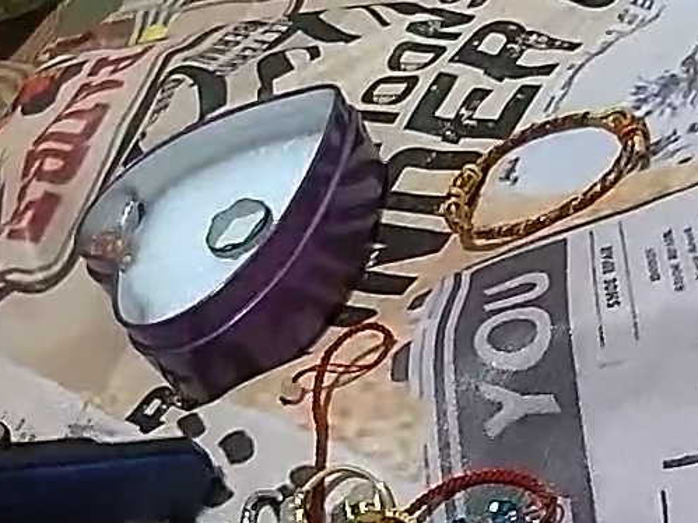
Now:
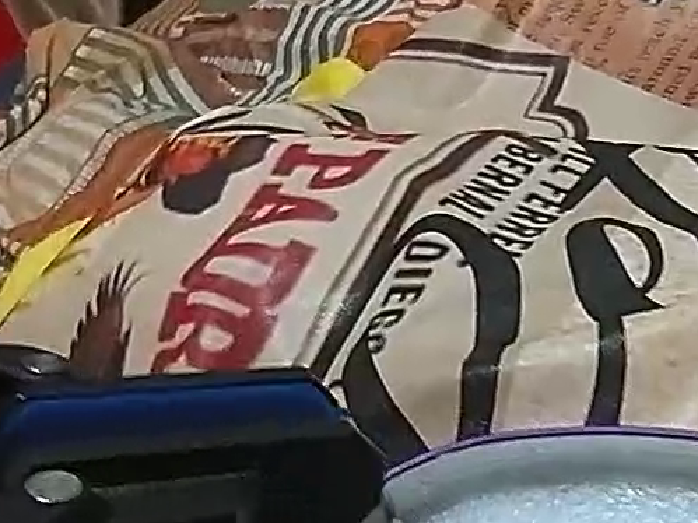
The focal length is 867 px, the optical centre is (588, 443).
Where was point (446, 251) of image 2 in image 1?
[182, 82]
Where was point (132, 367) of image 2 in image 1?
[6, 201]
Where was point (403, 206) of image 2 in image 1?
[162, 67]
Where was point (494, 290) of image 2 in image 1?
[209, 93]
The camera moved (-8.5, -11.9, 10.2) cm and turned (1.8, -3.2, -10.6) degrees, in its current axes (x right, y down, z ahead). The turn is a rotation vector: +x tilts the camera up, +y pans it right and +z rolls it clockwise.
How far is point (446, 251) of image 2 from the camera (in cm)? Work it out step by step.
In image 1: (182, 82)
Lens distortion: too large to triangulate
Depth ≈ 22.6 cm
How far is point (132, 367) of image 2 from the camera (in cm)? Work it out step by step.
In image 1: (6, 201)
Lens distortion: too large to triangulate
Depth ≈ 22.3 cm
